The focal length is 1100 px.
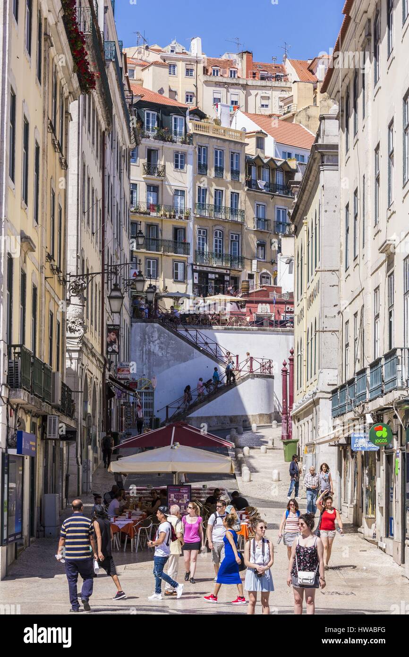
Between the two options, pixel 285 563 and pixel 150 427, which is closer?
pixel 285 563

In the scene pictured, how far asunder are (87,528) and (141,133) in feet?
212

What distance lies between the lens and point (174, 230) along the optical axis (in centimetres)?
7938

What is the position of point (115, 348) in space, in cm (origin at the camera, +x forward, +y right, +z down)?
(4306, -349, 77)

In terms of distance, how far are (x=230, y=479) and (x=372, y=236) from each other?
531 inches

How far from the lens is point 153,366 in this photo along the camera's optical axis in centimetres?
5947

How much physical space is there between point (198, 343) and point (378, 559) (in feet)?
127

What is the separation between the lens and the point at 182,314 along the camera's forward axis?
62.2 meters

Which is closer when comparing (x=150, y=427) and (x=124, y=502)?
(x=124, y=502)

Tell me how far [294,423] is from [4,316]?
29744mm

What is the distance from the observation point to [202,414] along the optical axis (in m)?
53.4

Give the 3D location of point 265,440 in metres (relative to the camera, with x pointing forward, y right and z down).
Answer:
(48.03, 2.65, 4.88)

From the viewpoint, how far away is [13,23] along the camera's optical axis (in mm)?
19562

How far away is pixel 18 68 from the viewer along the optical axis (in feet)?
66.9

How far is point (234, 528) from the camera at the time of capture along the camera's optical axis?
1722 cm

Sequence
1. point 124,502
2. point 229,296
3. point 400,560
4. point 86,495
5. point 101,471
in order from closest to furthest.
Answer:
point 400,560 < point 124,502 < point 86,495 < point 101,471 < point 229,296

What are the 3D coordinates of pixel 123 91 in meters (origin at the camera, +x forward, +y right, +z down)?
(55.59, -4.08, -11.99)

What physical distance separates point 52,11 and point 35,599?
561 inches

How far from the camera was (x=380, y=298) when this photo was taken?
24.0 m

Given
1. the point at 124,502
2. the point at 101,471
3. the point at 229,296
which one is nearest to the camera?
the point at 124,502

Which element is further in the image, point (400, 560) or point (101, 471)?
point (101, 471)

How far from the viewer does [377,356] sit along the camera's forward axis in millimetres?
24844

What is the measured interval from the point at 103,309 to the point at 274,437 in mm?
11259
